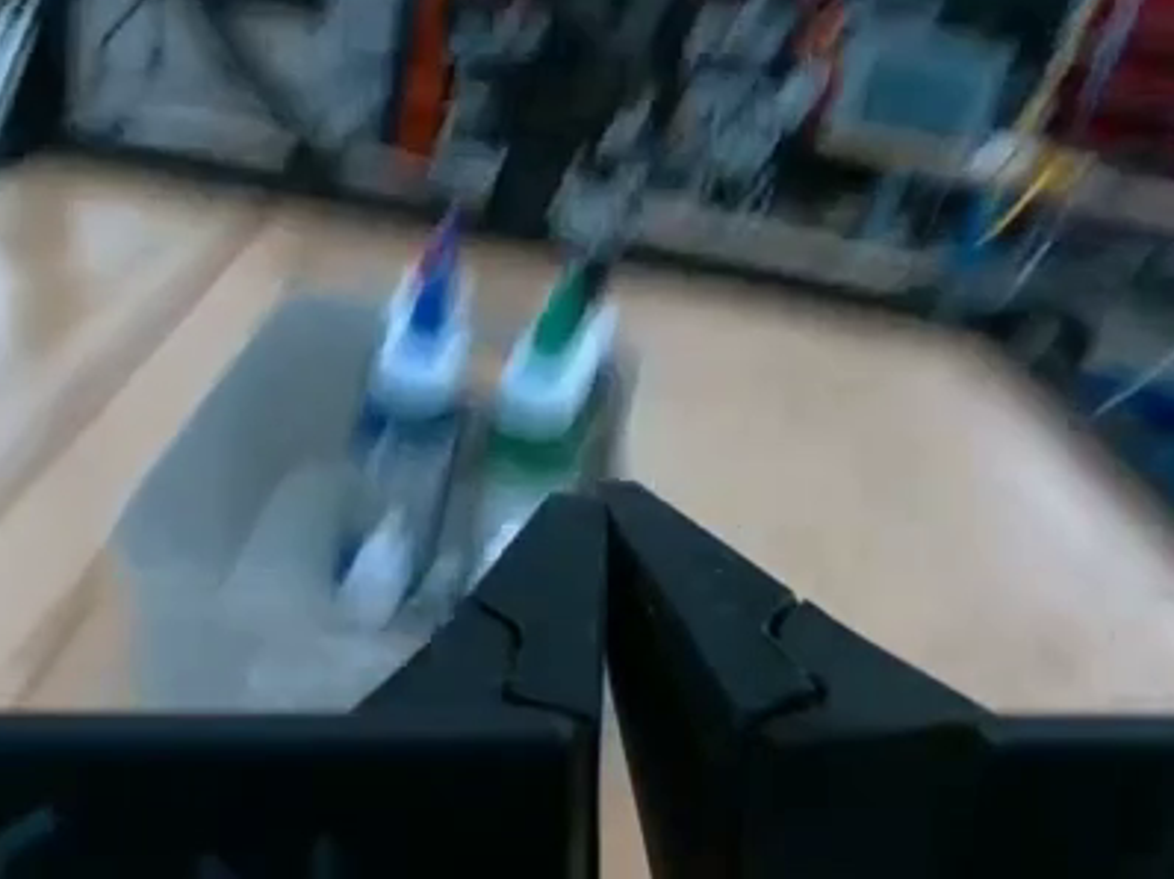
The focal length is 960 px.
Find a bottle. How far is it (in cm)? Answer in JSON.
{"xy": [538, 426], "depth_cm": 30.6}
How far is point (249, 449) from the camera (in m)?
0.357
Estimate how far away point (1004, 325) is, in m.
0.719
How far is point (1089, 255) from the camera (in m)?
3.729
